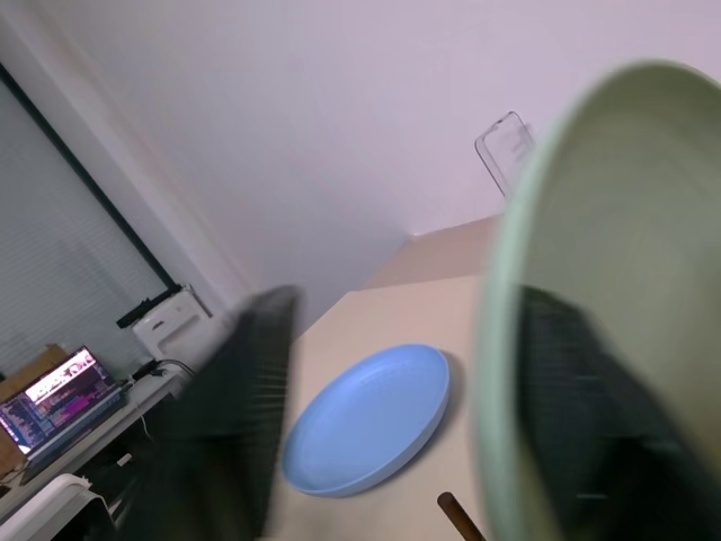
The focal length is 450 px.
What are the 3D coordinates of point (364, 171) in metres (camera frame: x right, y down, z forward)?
(0.019, -0.209, 0.954)

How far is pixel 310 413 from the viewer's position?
0.507m

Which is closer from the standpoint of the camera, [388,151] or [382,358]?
[382,358]

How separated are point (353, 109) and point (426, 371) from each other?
23.14 inches

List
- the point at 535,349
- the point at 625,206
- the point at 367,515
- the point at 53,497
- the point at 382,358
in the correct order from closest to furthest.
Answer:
1. the point at 535,349
2. the point at 625,206
3. the point at 53,497
4. the point at 367,515
5. the point at 382,358

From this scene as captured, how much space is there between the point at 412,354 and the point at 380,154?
1.686 feet

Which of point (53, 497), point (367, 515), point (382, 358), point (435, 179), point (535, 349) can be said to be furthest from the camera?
point (435, 179)

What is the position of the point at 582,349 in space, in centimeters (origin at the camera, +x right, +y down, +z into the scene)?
(3.6, 1.3, 7.0)

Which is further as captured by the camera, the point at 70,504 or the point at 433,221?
the point at 433,221

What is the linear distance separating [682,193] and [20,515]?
0.301 m

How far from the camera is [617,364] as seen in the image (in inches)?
2.69

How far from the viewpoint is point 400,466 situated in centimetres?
37.2

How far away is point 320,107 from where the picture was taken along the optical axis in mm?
920

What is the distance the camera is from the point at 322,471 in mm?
422

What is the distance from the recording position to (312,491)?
388 mm

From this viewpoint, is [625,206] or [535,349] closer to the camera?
[535,349]

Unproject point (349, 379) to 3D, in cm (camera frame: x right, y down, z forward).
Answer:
(-0.7, 13.1, 53.3)

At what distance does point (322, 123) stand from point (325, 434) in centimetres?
67.0

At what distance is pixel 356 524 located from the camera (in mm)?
354

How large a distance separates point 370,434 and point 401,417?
0.037 metres

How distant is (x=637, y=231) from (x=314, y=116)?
881 mm

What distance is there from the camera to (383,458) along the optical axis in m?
0.393

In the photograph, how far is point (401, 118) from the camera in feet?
2.698
